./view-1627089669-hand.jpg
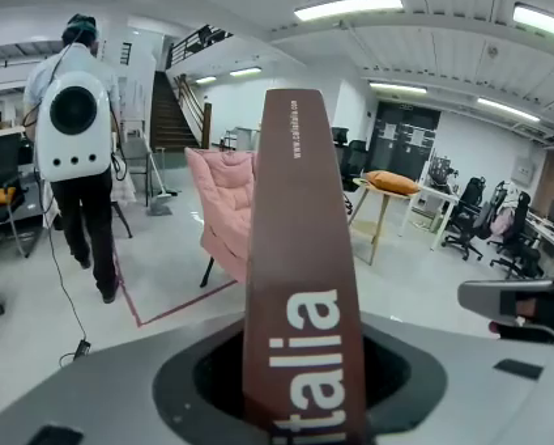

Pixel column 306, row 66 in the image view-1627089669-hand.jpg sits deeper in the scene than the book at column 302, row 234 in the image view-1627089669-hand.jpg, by 3.63 m.
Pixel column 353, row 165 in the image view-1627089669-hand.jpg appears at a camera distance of 2.84 m.
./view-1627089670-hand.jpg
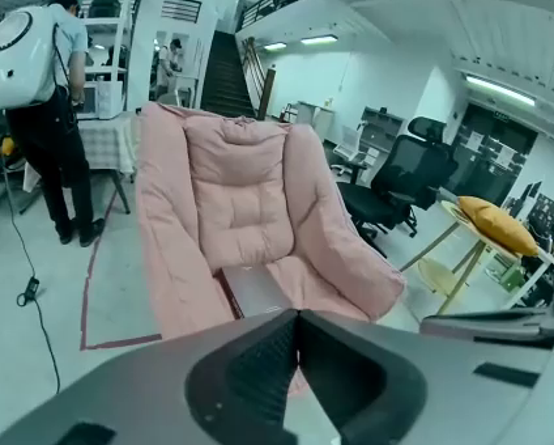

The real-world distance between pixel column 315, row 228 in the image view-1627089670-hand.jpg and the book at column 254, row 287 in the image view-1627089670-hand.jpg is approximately 0.29 m.
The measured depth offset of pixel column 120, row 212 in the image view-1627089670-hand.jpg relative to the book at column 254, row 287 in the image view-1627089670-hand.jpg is 0.76 m.
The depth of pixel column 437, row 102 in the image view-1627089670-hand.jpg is 2.63 m.
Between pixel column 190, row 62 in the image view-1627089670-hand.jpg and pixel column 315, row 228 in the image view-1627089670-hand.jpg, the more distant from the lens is pixel column 190, row 62 in the image view-1627089670-hand.jpg.
